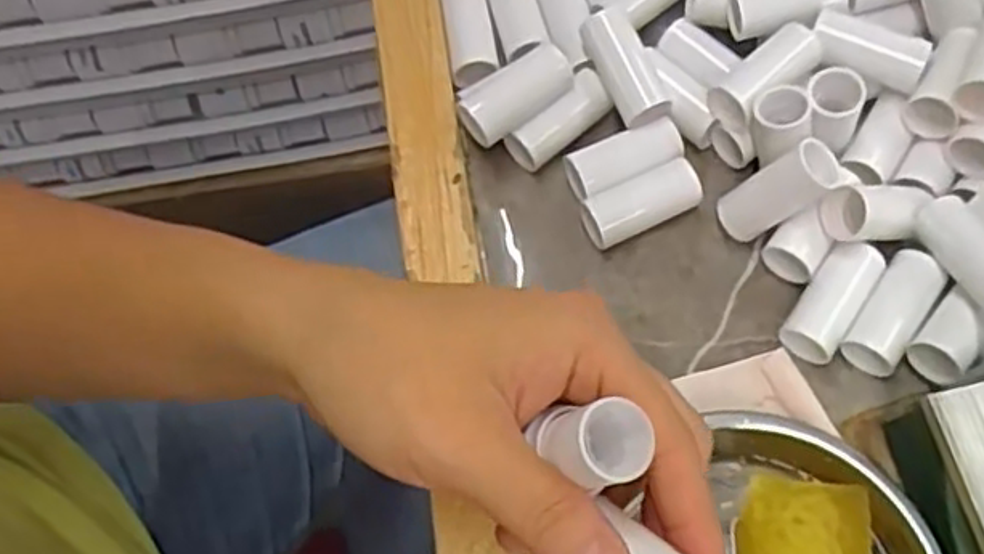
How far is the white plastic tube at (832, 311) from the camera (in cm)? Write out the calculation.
Edges: (868, 243), (799, 360)
Real size ≈ 5.1 cm
Size in the image = √((868 - 799)² + (360 - 243)²) = 136 px
Focal length ≈ 940 px
Depth = focal length · real size / size in the image = 940 · 5.1 / 136 = 35.2 cm
